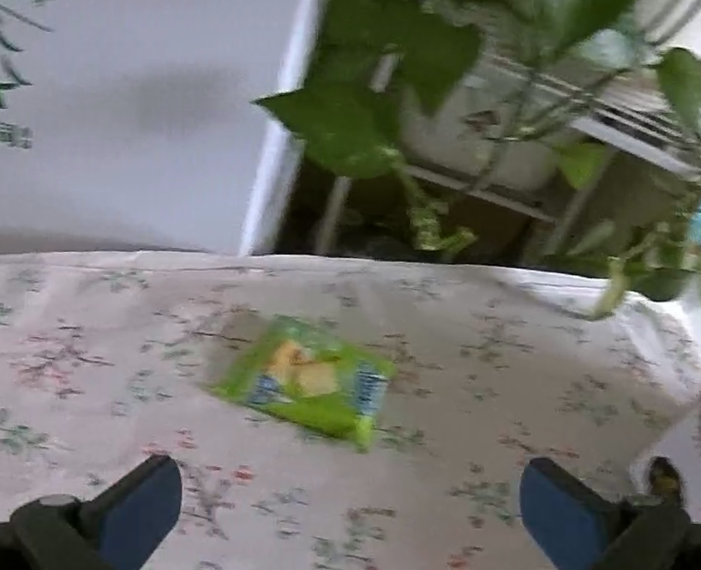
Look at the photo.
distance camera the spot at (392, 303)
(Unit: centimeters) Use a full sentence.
Measured from the camera, the spot at (392, 303) is 42.7 cm away.
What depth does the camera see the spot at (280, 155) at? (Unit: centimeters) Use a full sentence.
Measured from the camera, the spot at (280, 155) is 42.9 cm away.
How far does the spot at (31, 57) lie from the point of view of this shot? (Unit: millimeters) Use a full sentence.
The spot at (31, 57) lies at roughly 325 mm from the camera.
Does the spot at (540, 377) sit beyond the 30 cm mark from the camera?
yep
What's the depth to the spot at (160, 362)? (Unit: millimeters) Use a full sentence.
The z-distance from the camera to the spot at (160, 362) is 336 mm.
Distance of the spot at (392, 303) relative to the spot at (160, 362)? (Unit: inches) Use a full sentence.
The segment joining the spot at (160, 362) and the spot at (392, 303) has a length of 6.4 in.
